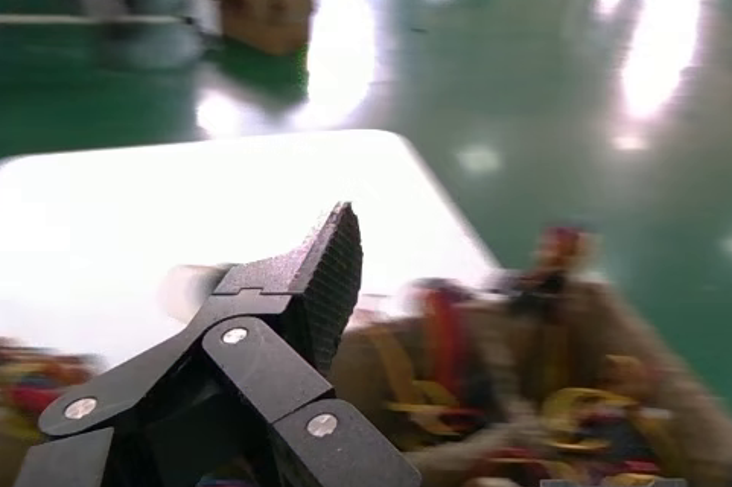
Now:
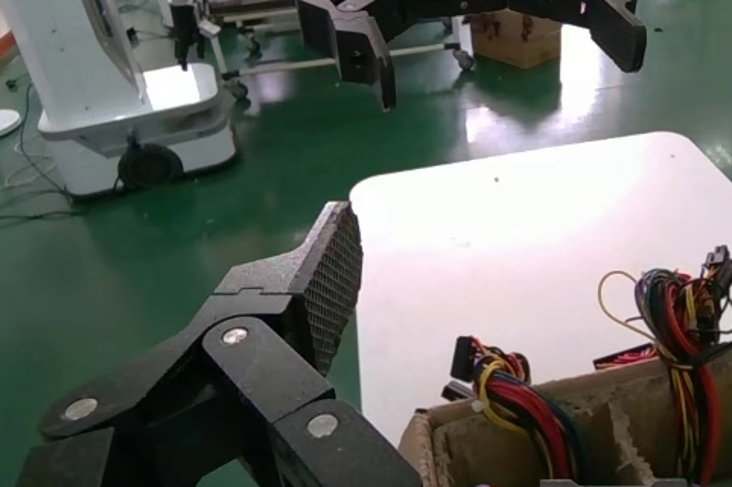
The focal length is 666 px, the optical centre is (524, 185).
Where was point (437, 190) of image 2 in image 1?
[113, 177]
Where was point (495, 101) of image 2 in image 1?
[235, 84]
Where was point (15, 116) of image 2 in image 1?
out of view
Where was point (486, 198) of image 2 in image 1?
[172, 188]
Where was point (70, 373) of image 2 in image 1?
out of view
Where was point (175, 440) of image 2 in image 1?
on the gripper
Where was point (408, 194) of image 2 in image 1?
[76, 179]
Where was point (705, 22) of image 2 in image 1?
[467, 28]
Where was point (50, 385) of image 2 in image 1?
out of view
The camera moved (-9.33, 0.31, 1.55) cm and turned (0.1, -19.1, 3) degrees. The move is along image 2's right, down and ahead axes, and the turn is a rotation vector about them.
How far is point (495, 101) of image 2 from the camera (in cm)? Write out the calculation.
In image 1: (235, 84)
Lens distortion: small
With the camera's turn undone = (235, 84) rotated by (-0.1, 19.1, -3) degrees = (469, 102)
Disparity in x = 469 - 495 = -26 px
Pixels from centre = 469 - 524 = -55 px
Depth = (focal length * move right - pixels from centre * move ahead) / disparity = (666 * (-9.33) - (-55) * 1.55) / (-26) = (-6213.78 - (-85.25)) / (-26) = -6128.53 / (-26) = 235.7 cm
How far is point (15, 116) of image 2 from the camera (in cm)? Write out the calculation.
In image 1: out of view, so can't triangulate
Estimated depth ≈ 227.8 cm
